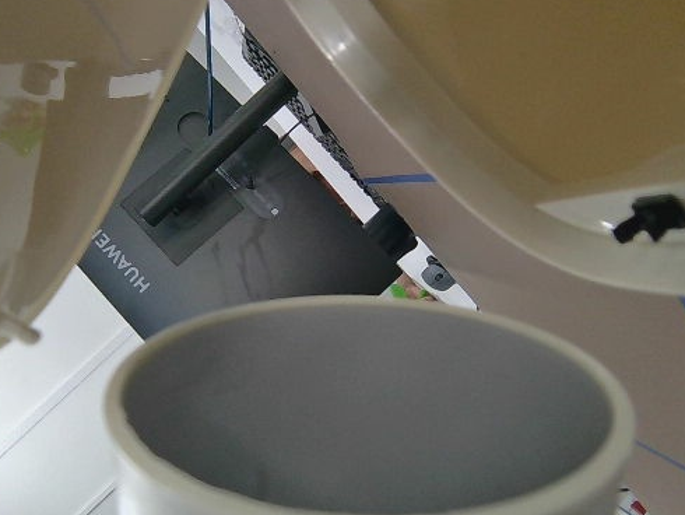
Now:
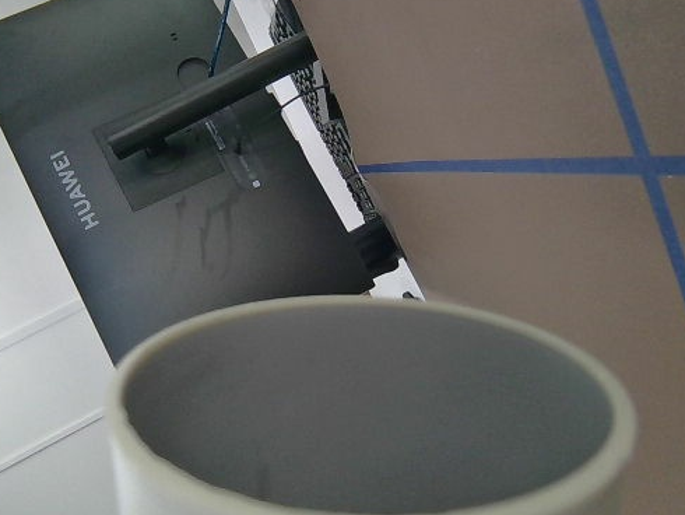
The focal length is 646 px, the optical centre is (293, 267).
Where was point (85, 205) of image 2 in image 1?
[134, 271]
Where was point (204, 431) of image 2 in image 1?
moved
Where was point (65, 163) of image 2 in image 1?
[105, 239]
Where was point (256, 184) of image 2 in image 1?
[275, 211]
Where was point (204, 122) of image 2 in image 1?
[216, 170]
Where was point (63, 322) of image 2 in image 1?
[117, 354]
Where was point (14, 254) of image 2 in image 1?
[55, 303]
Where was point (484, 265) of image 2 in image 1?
[495, 249]
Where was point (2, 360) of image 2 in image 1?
[72, 403]
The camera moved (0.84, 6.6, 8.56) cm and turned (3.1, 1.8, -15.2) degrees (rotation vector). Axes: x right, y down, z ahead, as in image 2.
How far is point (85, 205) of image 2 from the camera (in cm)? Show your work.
Same point in image 1: (134, 271)
Lens distortion: small
Corrected for the turn = (134, 271) rotated by (-3.1, -1.8, 15.2) degrees = (112, 261)
Shift in y = 261 - 205 = 56 px
Pixels from centre = 261 - 267 = -6 px
Depth = (focal length · move down - pixels from centre · move ahead) / shift = (646 · 6.6 - (-6) · 8.56) / 56 = (4263.6 - (-51.36)) / 56 = 4314.96 / 56 = 77.1 cm
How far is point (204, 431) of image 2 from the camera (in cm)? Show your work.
Same point in image 1: it moved, so can't triangulate
Depth ≈ 14.2 cm
